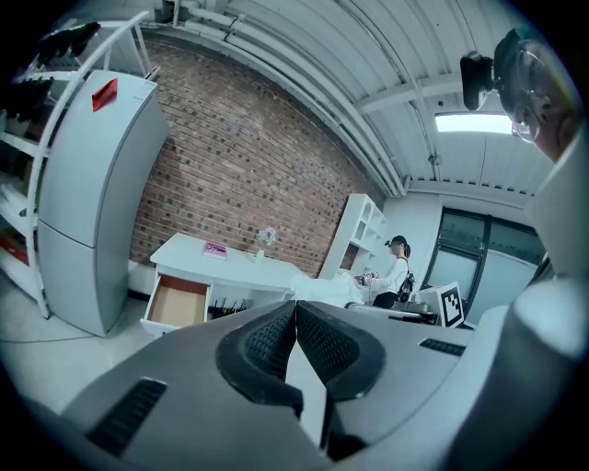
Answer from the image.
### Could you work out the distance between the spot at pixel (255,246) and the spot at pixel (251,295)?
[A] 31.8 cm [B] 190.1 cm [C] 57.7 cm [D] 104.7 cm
[C] 57.7 cm

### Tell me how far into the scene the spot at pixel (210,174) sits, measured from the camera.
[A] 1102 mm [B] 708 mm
[A] 1102 mm

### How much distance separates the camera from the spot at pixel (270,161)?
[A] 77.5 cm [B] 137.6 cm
[B] 137.6 cm

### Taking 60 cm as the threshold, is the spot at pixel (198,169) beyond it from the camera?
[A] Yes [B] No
[A] Yes

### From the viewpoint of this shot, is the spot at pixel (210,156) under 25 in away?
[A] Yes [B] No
[B] No

